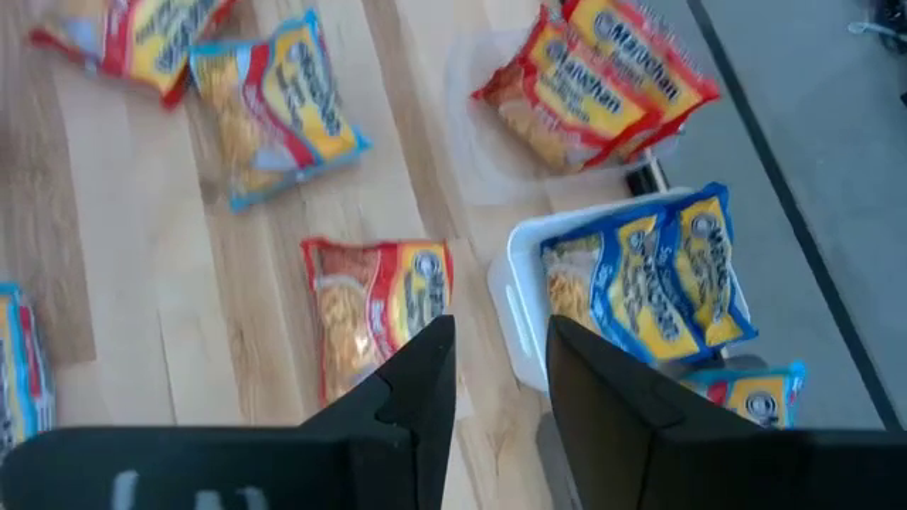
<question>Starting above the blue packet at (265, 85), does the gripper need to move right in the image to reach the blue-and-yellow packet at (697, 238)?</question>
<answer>yes</answer>
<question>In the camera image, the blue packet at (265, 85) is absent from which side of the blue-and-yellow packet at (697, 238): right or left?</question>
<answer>right</answer>
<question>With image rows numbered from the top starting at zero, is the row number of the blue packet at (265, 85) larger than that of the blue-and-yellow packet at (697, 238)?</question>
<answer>no</answer>
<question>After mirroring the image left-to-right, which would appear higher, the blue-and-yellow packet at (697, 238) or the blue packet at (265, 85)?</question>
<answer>the blue packet</answer>
